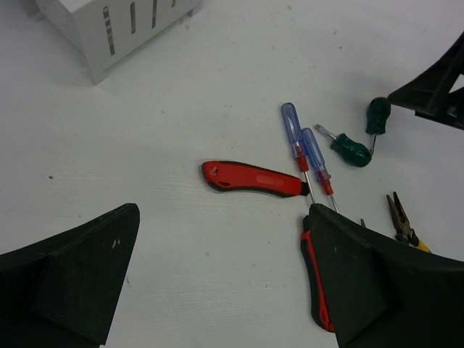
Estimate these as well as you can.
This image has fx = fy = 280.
Determine the left-right offset of the blue-handled screwdriver near 309,143 from the fingertips. In meters, please. Answer in a sentence. -> Seen from the wrist camera, the blue-handled screwdriver near 309,143 is offset from the fingertips by 0.115 m right.
Which side would I find the white slotted bin near 106,29 on relative to my fingers, left or right? Answer in a sentence. -> The lateral correction needed for the white slotted bin near 106,29 is to the left.
What side-to-side motion aligns the claw with the green-handled screwdriver near 355,154? In meters, please. Answer in a sentence. -> The sideways correction needed to align the end effector with the green-handled screwdriver near 355,154 is 0.185 m right.
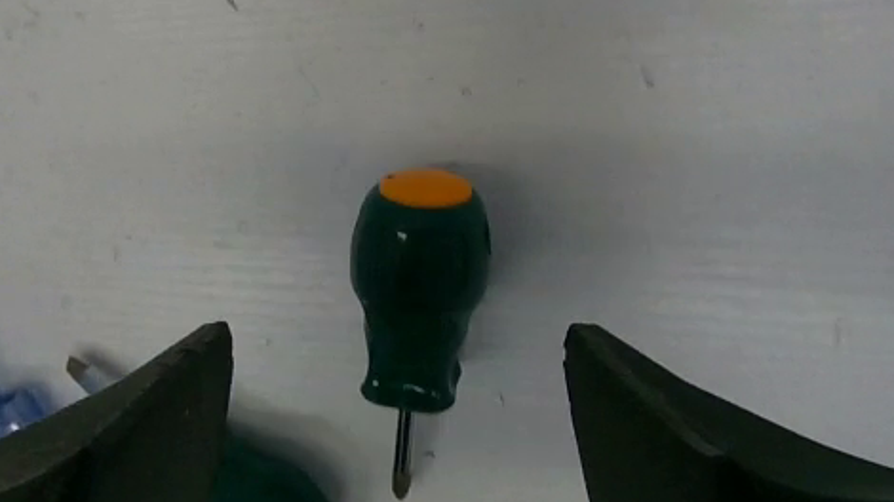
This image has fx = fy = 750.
Determine the left-right offset of the green-handled screwdriver near 419,267 from the fingertips. In meters, please. Answer in a sentence. -> Seen from the wrist camera, the green-handled screwdriver near 419,267 is offset from the fingertips by 0.006 m right.
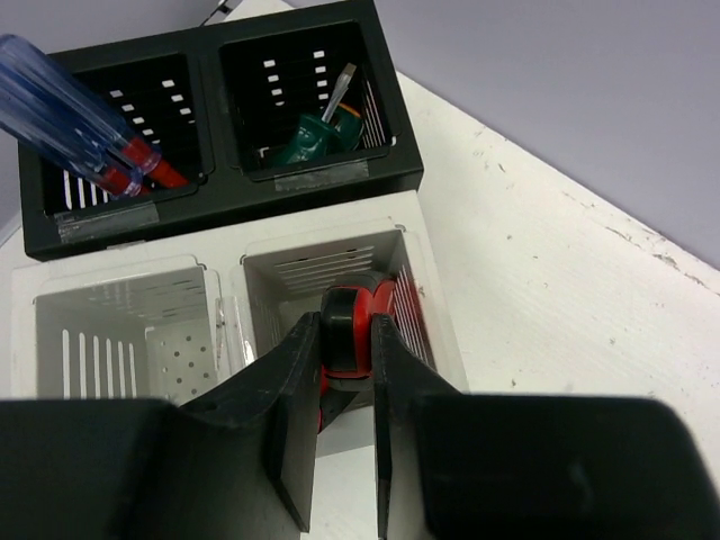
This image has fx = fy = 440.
Determine the left-right offset of the black bin near 218,92 from the fingertips. In meters, please. Answer in a sentence. -> Seen from the wrist camera, the black bin near 218,92 is offset from the fingertips by 0.066 m left.
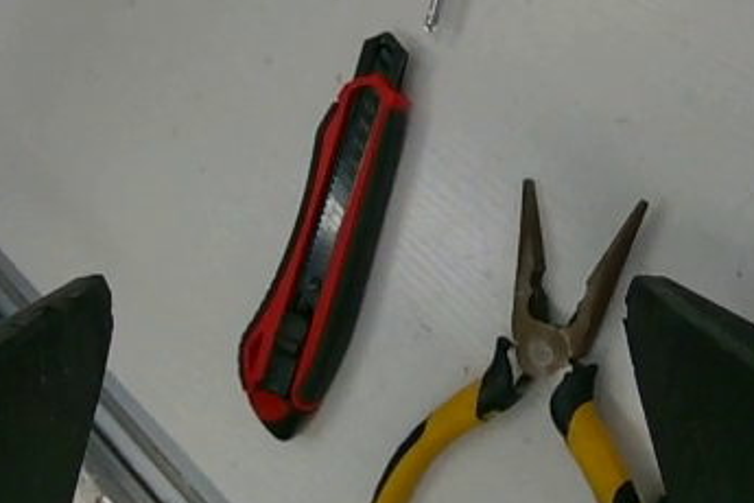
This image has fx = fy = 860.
Determine the left-right offset of the pliers near 536,348 from the fingertips. In meters, please. Answer in a sentence. -> Seen from the wrist camera, the pliers near 536,348 are offset from the fingertips by 0.056 m right.
